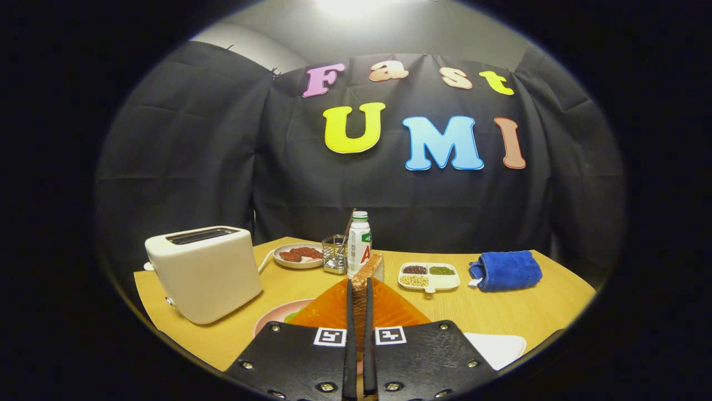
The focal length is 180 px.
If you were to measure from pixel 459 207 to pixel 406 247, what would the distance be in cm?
28.9

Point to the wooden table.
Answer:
(500, 312)

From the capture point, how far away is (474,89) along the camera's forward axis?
568mm

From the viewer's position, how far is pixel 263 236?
2.943 ft

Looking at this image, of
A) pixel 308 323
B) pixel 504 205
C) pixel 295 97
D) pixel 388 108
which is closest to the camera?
pixel 308 323

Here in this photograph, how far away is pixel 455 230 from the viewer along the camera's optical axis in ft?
2.123

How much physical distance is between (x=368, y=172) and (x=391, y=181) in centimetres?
10.6

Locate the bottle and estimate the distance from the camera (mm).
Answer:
(359, 244), 407 mm

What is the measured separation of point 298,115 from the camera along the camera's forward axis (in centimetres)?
82.3

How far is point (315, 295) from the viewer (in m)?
0.340

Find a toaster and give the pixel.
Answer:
[203, 273]

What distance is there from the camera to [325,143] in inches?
31.18

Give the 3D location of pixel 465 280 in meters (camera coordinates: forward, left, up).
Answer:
(0.365, -0.270, -0.228)

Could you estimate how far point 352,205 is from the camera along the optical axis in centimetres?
76.2

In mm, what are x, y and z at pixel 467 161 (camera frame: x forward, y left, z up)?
(623, -436, 197)

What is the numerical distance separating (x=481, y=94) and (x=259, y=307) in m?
1.224

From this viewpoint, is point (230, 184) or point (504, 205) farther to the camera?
point (230, 184)

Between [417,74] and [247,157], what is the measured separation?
3.459 feet

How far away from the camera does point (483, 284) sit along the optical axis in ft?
0.980

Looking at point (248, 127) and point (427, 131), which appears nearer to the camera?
point (427, 131)

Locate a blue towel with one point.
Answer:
[505, 269]
